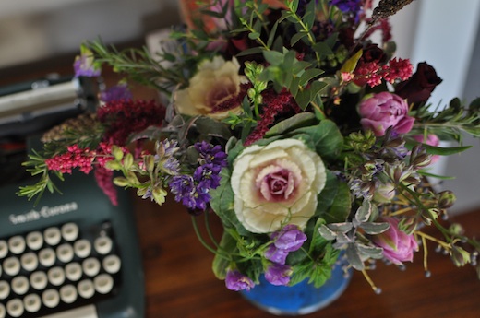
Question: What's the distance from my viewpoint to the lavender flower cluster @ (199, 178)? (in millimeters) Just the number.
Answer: 639

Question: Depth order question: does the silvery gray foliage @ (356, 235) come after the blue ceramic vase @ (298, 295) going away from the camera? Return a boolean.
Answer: false

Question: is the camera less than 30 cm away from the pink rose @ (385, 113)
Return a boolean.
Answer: false

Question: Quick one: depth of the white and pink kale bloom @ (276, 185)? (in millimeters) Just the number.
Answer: 680

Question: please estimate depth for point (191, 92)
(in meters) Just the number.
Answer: 0.718

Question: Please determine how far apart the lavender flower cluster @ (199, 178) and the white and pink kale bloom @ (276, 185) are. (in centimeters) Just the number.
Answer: 7.5

